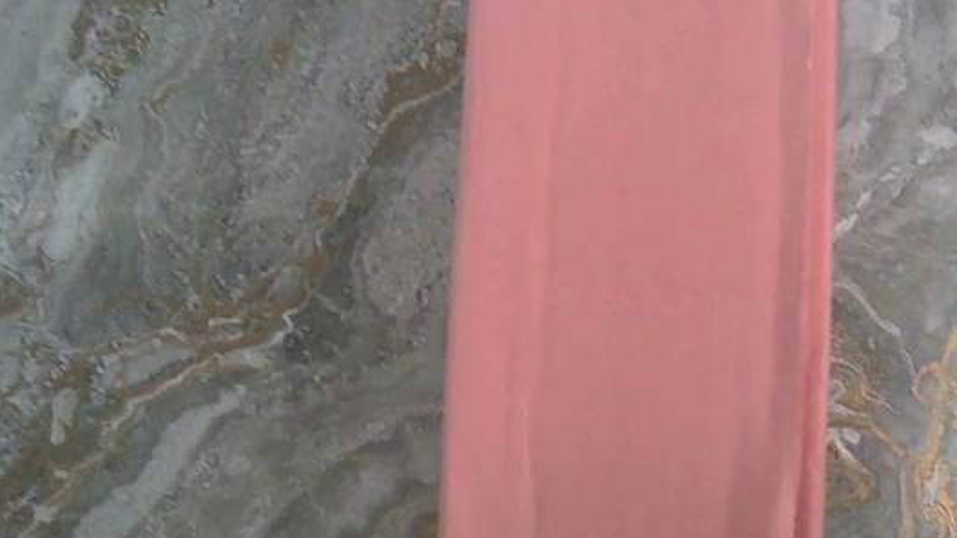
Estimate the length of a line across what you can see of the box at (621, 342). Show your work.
Real span ≈ 4.2 cm
Edges: (450, 337), (829, 350)
Apparent span = √((829 − 450)² + (350 − 337)²) = 379 px
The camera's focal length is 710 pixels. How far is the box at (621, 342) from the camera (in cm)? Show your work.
Distance from the camera = focal length × real span ÷ apparent span = 710 × 4.2 ÷ 379 = 7.9 cm
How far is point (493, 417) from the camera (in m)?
0.08
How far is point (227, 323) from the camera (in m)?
0.20
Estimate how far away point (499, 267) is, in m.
0.08
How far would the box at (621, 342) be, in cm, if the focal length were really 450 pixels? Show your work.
Distance from the camera = focal length × real span ÷ apparent span = 450 × 4.2 ÷ 379 = 5.0 cm
